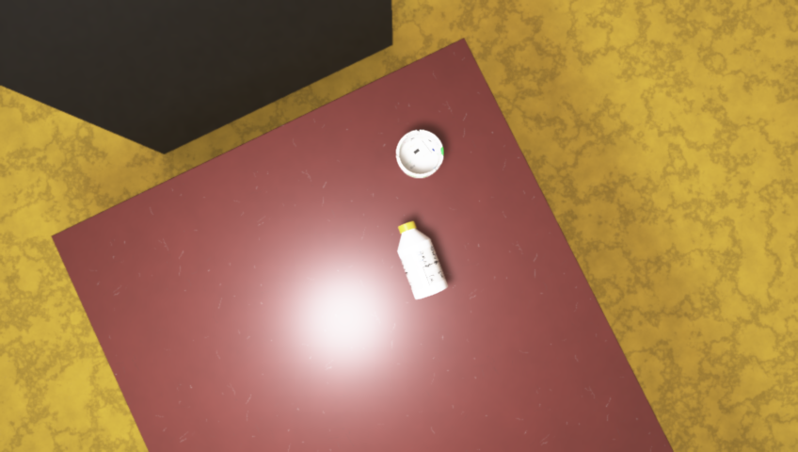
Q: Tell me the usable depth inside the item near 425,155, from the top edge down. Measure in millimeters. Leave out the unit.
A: 35
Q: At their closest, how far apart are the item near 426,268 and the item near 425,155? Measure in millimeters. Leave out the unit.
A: 79
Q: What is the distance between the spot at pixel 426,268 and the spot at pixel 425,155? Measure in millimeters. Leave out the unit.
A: 214
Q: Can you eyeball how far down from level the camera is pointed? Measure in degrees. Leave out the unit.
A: 87
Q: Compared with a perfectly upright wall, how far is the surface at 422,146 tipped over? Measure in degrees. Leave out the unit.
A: 90
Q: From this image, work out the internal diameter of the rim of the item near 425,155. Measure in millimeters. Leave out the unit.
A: 76
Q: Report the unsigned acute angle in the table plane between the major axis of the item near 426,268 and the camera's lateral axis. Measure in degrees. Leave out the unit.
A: 69
